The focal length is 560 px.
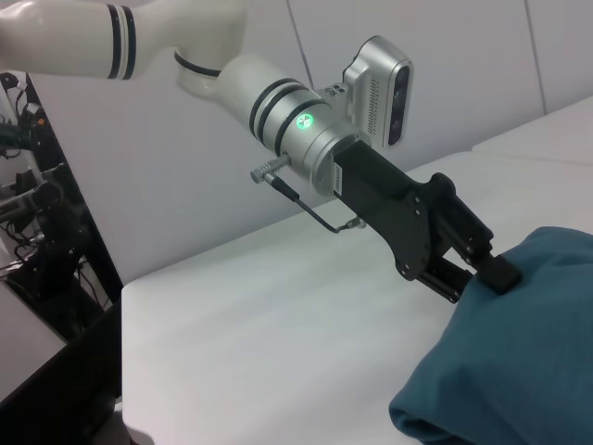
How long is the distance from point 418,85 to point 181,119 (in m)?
0.41

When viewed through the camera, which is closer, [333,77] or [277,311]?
[277,311]

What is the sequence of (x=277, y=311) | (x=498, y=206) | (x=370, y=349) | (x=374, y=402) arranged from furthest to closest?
(x=498, y=206)
(x=277, y=311)
(x=370, y=349)
(x=374, y=402)

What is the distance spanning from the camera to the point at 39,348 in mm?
1665

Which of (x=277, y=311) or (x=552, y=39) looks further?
(x=552, y=39)

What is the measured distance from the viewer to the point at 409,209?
1.209ft

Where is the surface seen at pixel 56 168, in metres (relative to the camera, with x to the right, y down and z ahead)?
(-0.701, -0.162, 1.619)

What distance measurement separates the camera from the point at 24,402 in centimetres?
66.3

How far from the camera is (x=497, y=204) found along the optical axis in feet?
2.19

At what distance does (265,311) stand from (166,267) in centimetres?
33.9

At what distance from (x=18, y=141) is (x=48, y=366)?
1.05 metres

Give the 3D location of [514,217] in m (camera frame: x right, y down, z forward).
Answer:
(0.230, -0.008, 0.613)

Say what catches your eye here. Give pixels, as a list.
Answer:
- cloth [518, 362]

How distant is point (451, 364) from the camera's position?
0.29 meters

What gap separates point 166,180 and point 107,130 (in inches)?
4.38

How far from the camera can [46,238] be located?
159.7 centimetres

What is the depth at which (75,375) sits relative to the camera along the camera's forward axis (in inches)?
29.29

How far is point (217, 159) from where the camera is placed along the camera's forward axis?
0.90m
